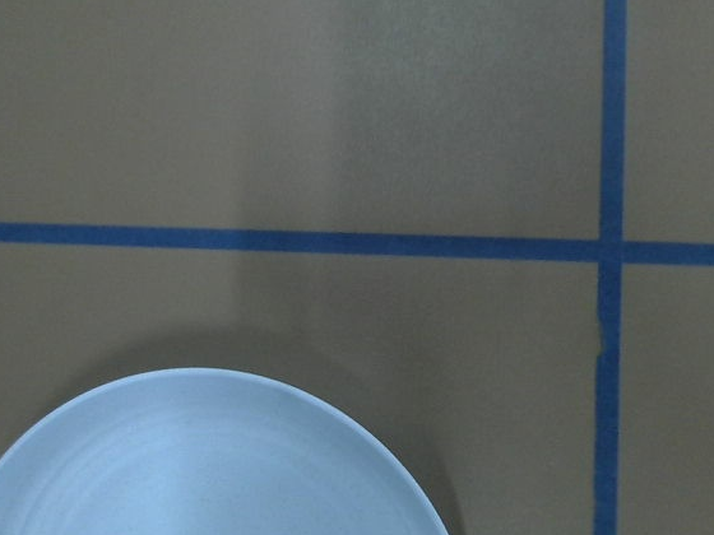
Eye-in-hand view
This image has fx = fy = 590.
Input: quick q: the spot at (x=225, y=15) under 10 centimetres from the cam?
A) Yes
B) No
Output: B)
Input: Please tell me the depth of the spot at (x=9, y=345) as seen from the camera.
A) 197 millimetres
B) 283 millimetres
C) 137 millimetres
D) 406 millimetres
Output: B)
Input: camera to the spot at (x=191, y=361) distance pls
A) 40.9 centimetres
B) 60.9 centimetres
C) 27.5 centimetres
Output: C)
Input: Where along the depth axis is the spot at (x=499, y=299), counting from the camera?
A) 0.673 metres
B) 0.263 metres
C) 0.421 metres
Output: B)
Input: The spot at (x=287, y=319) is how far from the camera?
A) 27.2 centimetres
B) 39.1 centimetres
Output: A)
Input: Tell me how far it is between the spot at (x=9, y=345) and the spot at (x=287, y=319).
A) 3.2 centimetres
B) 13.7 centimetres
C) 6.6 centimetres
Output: B)
